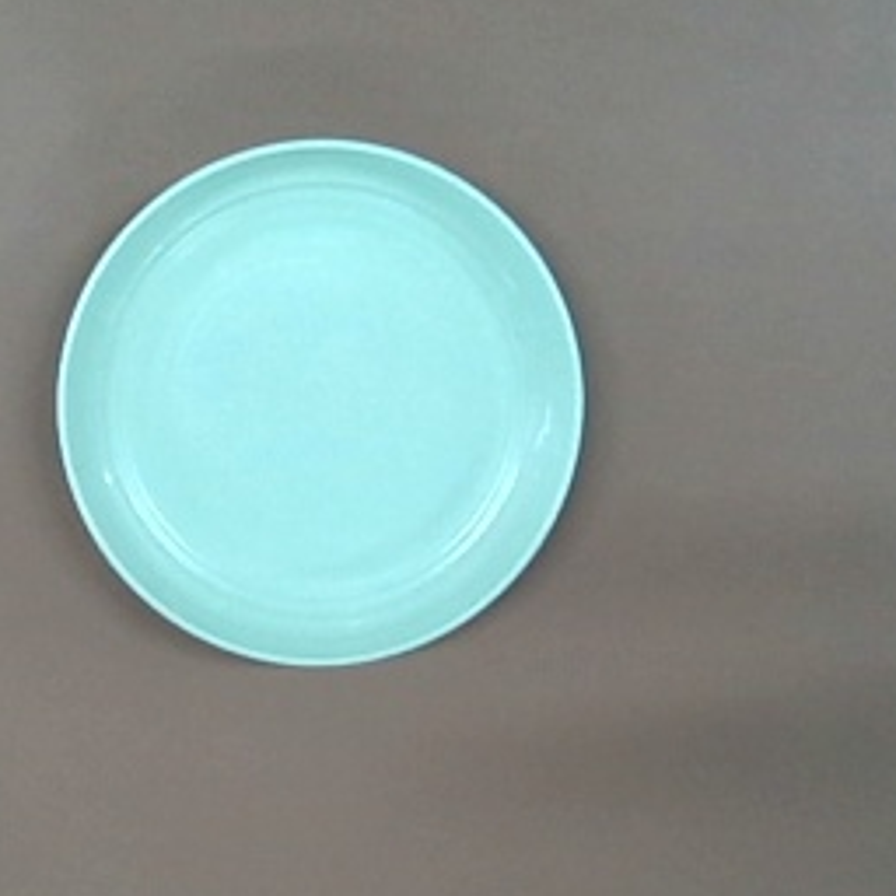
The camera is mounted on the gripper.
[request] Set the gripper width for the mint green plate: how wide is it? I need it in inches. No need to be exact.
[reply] 8 in
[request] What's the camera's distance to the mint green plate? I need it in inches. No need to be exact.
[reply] 21 in
